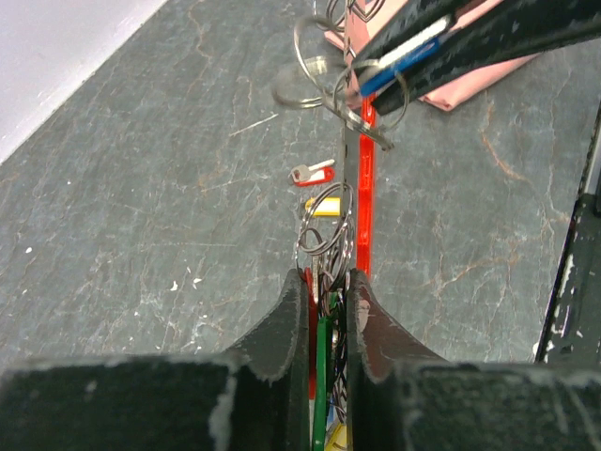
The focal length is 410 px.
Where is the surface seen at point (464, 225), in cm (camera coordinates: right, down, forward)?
(17.1, -0.1, 40.9)

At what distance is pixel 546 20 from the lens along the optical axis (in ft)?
0.221

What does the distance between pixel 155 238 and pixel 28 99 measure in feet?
1.109

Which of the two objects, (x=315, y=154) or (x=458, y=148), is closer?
(x=458, y=148)

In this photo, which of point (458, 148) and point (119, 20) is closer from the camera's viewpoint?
point (458, 148)

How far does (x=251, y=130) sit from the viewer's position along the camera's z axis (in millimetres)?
536

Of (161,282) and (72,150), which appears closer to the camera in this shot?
(161,282)

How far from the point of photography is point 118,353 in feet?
1.372

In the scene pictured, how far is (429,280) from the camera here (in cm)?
38.8

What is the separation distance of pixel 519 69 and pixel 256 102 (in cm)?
34.8

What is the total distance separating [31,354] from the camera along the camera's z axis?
43.8 centimetres

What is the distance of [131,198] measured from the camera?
0.517 metres

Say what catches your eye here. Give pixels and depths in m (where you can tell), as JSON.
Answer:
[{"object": "yellow key", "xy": [326, 205]}, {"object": "green key", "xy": [321, 356]}, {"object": "red strap", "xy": [365, 197]}, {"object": "red key", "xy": [313, 173], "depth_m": 0.478}]

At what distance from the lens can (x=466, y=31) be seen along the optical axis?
0.078m

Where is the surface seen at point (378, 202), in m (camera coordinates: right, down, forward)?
(0.087, -0.025, 0.442)

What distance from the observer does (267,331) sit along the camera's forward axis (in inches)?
3.58

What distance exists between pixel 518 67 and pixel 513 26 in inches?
20.46

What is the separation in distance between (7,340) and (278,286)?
29.4cm
